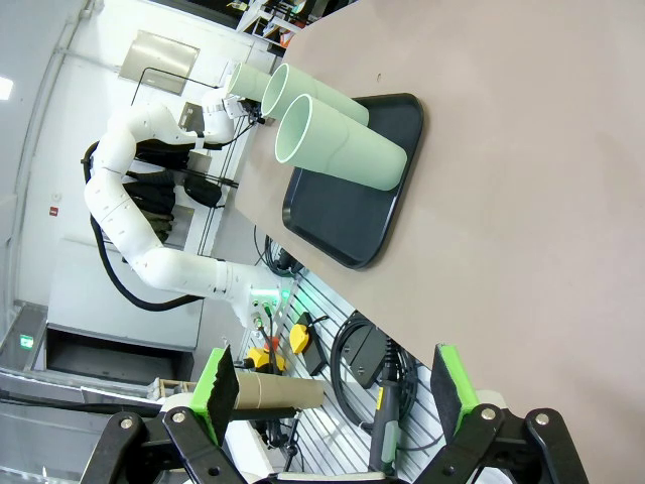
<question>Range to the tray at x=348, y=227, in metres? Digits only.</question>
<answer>0.56</answer>
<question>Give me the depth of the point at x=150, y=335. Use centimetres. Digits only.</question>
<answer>432</answer>
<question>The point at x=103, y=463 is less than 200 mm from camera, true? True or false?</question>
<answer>true</answer>
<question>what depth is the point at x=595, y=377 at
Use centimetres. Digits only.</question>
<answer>22</answer>
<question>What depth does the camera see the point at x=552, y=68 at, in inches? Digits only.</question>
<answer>12</answer>
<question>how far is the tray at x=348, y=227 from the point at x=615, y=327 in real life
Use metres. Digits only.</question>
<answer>0.40</answer>
